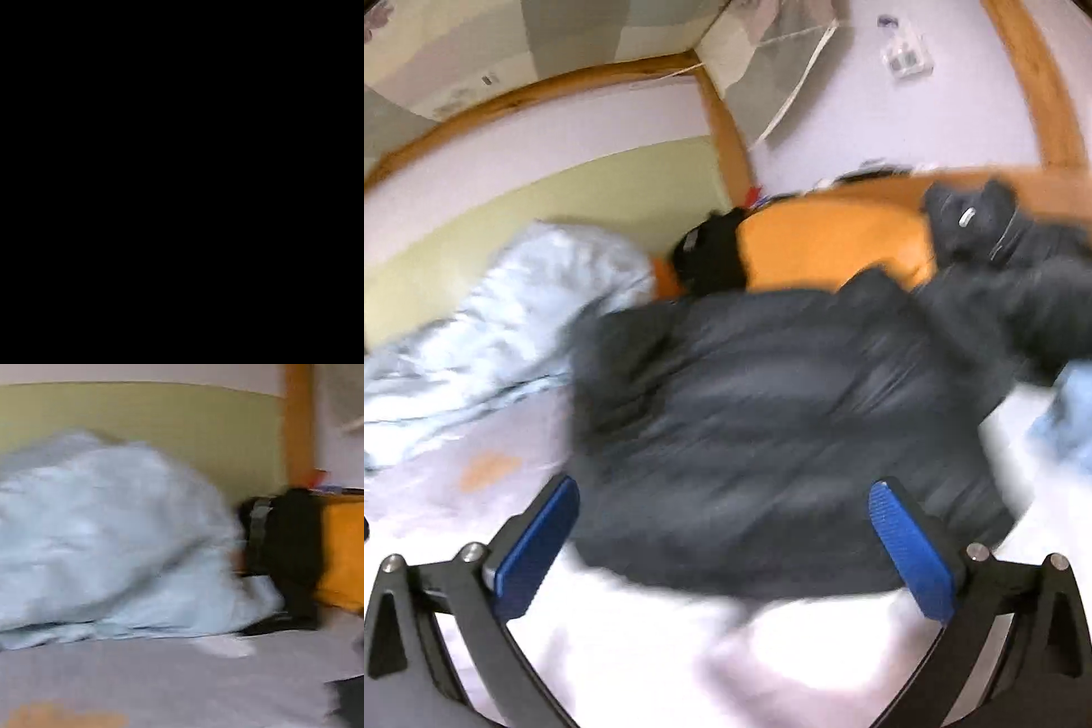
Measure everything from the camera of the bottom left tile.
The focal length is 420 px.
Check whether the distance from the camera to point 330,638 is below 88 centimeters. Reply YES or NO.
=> YES.
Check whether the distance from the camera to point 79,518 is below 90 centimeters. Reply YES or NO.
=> YES.
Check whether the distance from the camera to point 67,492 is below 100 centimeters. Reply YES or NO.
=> YES.
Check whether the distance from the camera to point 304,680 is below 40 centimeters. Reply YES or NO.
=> NO.
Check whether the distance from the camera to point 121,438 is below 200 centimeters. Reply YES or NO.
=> YES.
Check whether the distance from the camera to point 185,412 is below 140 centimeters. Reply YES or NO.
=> YES.
